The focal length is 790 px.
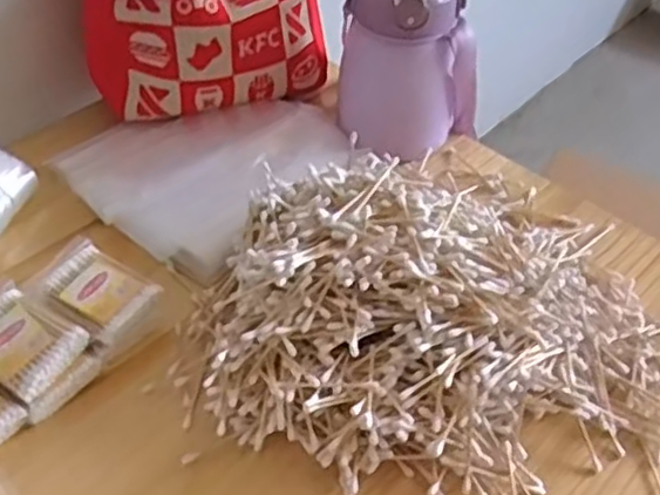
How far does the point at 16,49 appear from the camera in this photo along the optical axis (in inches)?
27.93

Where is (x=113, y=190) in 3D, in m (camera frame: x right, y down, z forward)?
(-0.183, -0.048, 0.674)

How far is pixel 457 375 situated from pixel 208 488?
0.572 ft

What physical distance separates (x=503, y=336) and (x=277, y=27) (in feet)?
1.18

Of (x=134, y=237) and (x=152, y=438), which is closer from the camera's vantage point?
(x=152, y=438)

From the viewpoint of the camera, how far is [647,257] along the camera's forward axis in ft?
2.13

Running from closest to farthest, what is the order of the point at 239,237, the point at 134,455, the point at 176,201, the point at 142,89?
the point at 134,455 < the point at 239,237 < the point at 176,201 < the point at 142,89

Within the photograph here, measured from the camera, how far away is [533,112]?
1791 millimetres

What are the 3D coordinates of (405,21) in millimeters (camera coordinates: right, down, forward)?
(60, -181, 633)

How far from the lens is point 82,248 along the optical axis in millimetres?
599

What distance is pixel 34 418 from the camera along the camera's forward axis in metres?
0.53

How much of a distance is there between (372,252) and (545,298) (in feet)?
0.40

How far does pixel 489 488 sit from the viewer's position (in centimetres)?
49.4

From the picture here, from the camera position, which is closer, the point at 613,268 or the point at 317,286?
the point at 317,286

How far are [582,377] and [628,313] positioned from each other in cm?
8.3

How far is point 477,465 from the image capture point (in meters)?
0.50

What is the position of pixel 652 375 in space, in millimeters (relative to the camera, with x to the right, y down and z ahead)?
(228, 91, 555)

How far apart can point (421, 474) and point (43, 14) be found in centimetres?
51.4

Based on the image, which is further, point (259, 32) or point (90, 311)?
point (259, 32)

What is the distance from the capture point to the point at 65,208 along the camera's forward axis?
675mm

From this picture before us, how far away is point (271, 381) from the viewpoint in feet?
1.69

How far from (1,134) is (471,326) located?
469 mm

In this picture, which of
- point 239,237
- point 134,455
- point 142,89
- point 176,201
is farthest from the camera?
point 142,89
